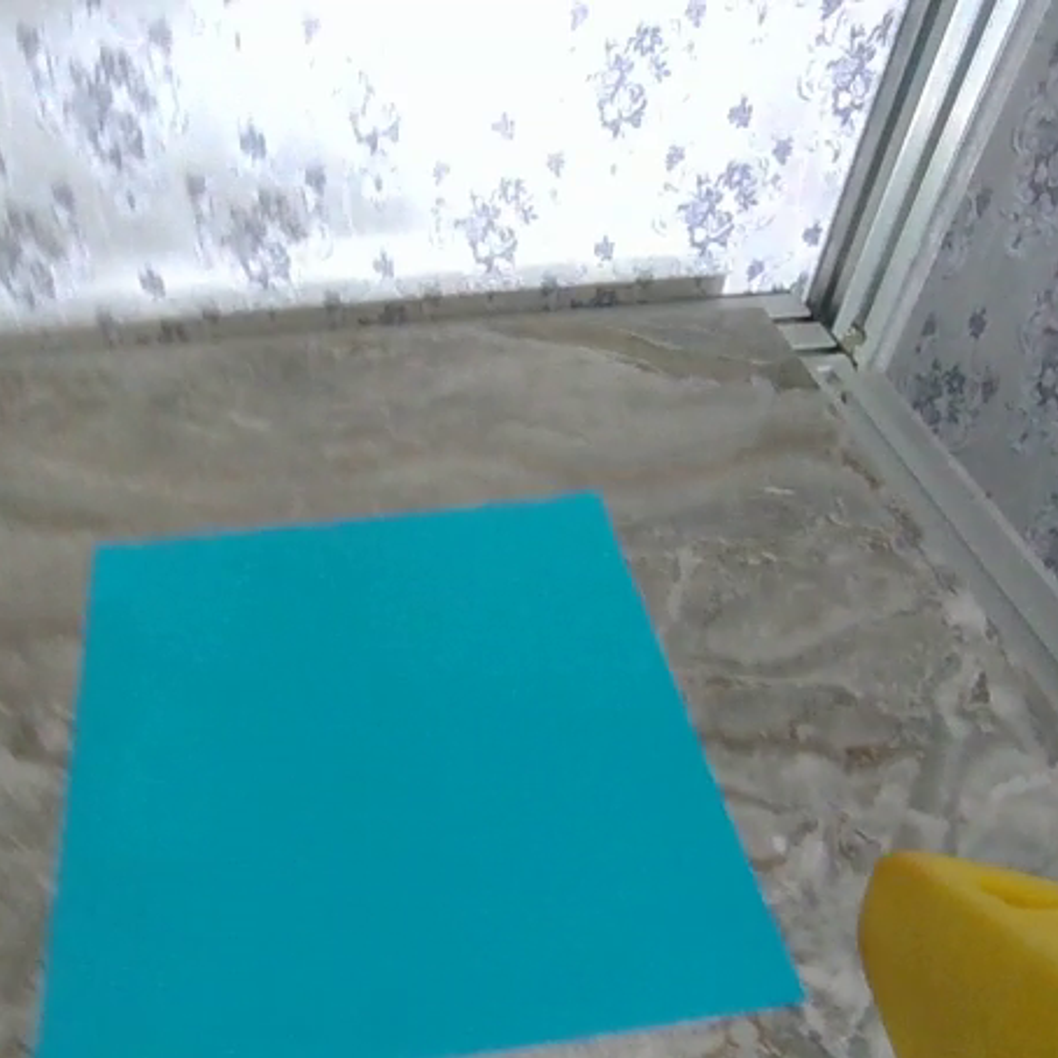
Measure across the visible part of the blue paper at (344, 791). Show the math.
True size ≈ 19.4 cm
Opposite edges: (66, 834), (695, 739)
Size in the image = √((695 - 66)² + (834 - 739)²) = 636 px
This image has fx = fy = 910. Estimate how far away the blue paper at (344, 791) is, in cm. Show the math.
Depth = focal length · true size / size in the image = 910 · 19.4 / 636 = 27.8 cm
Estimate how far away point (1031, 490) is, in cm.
40.9
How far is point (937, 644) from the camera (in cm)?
31.4
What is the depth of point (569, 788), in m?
0.276
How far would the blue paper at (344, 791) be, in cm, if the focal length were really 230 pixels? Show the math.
Depth = focal length · true size / size in the image = 230 · 19.4 / 636 = 7.0 cm
